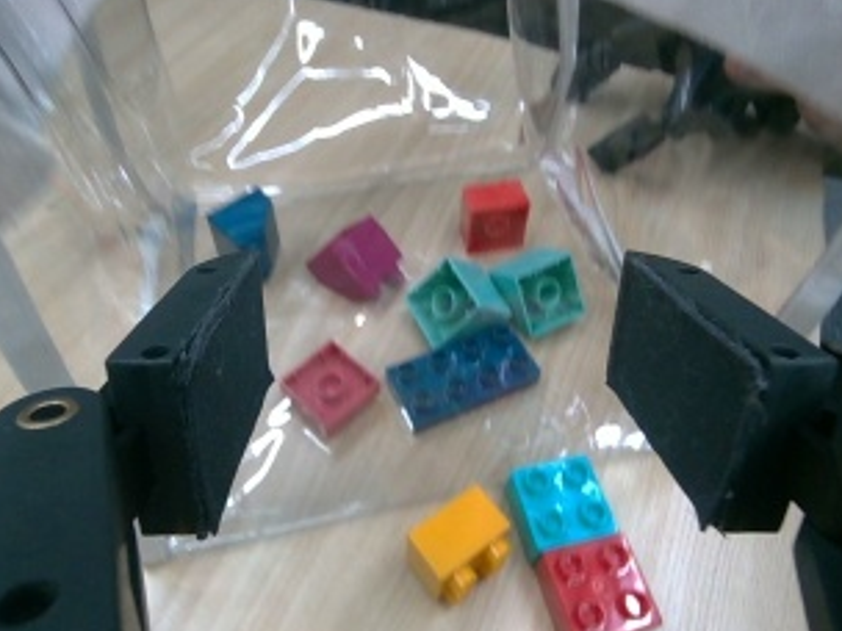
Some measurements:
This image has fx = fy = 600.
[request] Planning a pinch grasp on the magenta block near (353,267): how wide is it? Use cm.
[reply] Roughly 3.8 cm.
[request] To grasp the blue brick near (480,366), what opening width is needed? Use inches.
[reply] Roughly 1.3 in.
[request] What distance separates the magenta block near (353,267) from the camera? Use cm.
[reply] Roughly 29.2 cm.
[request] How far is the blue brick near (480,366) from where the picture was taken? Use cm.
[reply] Roughly 26.9 cm.
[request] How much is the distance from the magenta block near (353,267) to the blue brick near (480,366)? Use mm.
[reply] Roughly 78 mm.
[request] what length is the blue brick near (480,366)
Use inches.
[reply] Roughly 2.4 in.
